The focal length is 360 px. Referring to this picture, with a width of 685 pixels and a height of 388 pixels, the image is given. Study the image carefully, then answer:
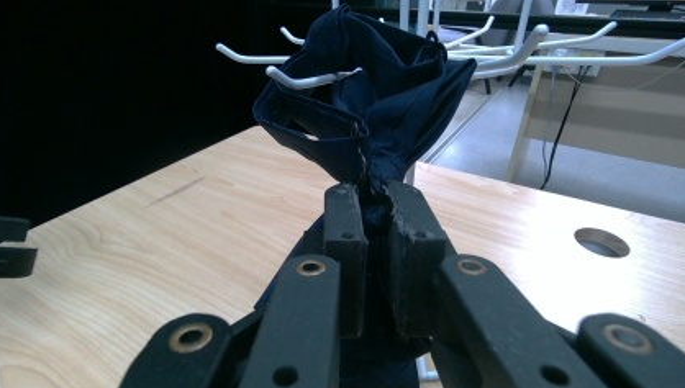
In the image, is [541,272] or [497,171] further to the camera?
[497,171]

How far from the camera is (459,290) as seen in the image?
0.07 m

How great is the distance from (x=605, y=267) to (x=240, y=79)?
4.506ft

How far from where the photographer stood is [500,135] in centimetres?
224.8

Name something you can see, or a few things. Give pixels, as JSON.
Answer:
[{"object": "white hook", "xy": [312, 81]}, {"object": "bow tie", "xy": [372, 97]}]

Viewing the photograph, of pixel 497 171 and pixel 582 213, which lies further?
pixel 497 171

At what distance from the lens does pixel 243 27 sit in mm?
1375

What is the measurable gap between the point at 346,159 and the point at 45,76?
113.9 centimetres

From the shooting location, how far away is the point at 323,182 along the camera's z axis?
0.48m

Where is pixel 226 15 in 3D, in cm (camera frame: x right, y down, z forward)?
(-42.3, -65.4, 129.7)

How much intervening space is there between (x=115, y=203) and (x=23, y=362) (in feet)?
0.72

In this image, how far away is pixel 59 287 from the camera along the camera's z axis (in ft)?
1.06

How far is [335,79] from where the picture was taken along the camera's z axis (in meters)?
0.15

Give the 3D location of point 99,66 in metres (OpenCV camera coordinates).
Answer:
(-0.689, -0.362, 1.000)

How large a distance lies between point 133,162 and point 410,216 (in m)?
1.29

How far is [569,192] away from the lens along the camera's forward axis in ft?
5.47

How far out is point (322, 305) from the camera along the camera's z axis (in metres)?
0.06
